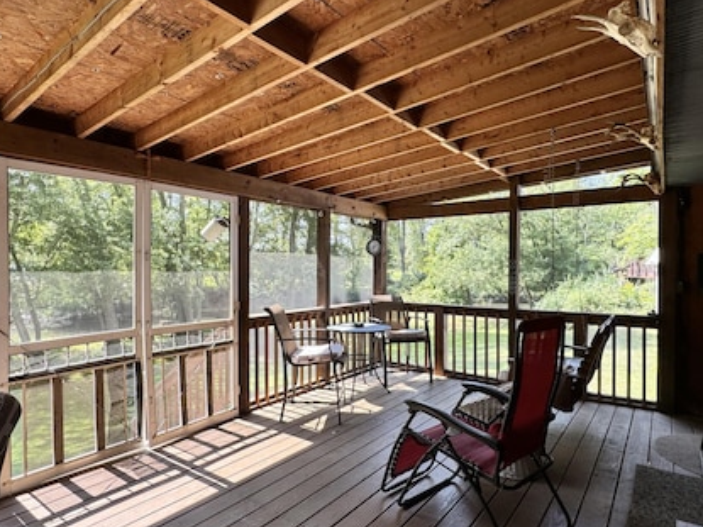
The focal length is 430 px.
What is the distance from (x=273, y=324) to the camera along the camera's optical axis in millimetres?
4399

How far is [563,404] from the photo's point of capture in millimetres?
3388

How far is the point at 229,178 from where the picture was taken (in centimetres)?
419

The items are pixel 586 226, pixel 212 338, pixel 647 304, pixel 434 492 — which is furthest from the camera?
pixel 586 226

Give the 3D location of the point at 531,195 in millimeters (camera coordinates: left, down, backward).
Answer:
(-2165, -817, -5398)

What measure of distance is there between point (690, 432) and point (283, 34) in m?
4.73

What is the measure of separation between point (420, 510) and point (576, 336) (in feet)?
10.7

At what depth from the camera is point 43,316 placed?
2.89 m

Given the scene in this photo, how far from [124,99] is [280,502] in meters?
2.73

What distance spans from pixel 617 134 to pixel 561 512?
8.89 feet

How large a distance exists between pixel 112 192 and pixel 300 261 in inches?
94.0

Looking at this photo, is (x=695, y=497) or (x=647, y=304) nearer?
(x=695, y=497)

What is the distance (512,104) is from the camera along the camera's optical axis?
3.53 m

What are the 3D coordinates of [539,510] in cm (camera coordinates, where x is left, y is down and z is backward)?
(-114, 152, -265)

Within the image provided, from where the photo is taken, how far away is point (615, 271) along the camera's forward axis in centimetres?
561

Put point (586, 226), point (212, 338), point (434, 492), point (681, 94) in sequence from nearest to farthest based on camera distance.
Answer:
1. point (681, 94)
2. point (434, 492)
3. point (212, 338)
4. point (586, 226)

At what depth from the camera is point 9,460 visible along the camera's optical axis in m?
2.76

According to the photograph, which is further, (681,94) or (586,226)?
(586,226)

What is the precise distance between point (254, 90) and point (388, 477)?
2589 millimetres

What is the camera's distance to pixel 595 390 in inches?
205

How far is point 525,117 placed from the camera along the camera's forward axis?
343 cm

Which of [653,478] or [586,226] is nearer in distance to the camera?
[653,478]

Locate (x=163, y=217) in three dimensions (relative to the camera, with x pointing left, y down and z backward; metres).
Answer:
(1.67, -0.40, -3.70)
